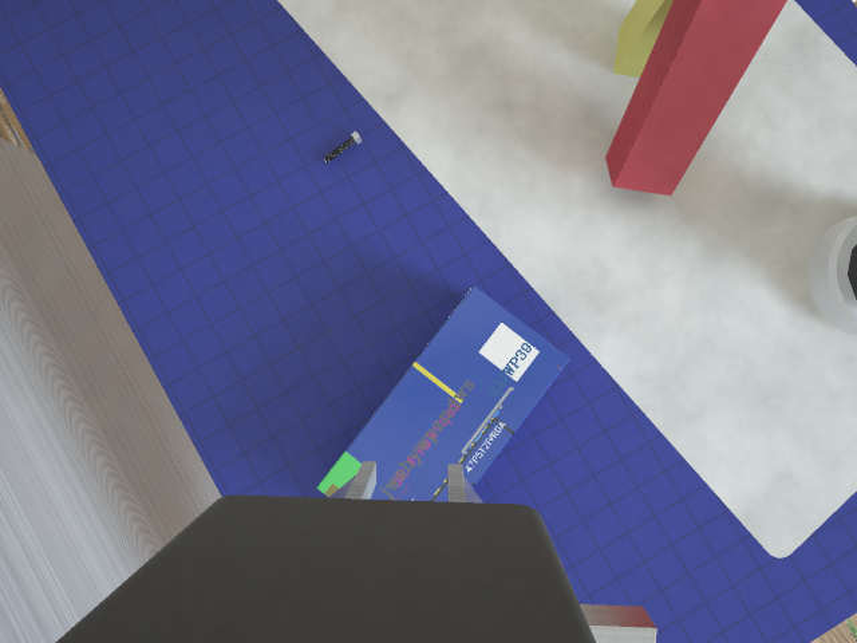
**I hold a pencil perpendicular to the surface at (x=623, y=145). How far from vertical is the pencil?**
90 deg

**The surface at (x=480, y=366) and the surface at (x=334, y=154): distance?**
181 mm

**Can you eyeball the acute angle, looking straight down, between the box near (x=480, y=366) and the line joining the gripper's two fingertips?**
53 deg

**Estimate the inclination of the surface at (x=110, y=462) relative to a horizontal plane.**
90 deg

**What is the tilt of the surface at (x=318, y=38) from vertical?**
89 deg

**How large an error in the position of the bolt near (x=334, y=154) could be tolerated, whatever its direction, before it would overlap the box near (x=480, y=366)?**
131 mm

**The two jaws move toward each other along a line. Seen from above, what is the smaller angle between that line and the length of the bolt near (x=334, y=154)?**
39 deg

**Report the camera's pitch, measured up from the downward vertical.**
4 deg

